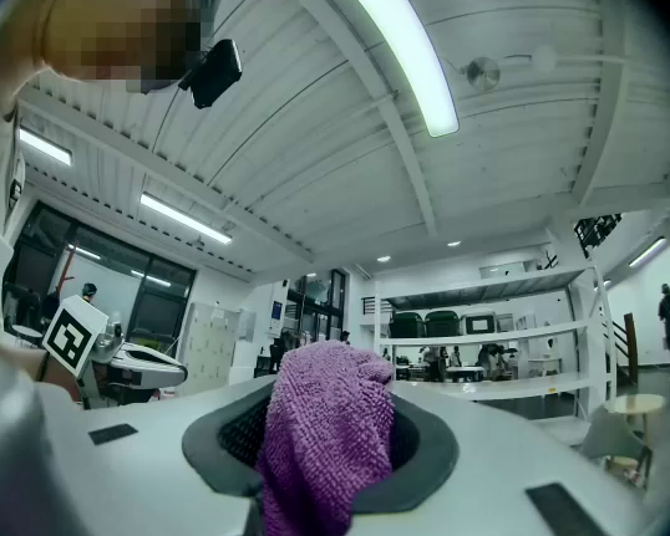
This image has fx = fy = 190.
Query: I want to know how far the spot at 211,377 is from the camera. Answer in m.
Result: 2.68 m.
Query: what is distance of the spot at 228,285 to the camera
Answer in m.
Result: 3.84 m.
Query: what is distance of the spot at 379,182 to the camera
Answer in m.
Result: 1.87 m.
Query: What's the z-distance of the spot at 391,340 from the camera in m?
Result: 1.56 m.
